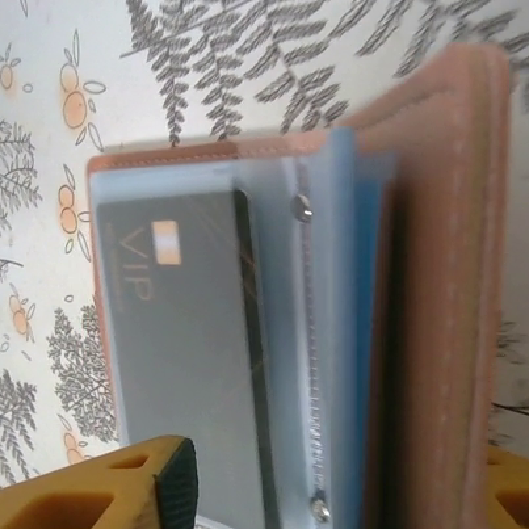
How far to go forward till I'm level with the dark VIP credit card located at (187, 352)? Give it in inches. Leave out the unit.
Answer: 1.7
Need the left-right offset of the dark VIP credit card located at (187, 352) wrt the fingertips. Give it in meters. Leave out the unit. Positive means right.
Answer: -0.030
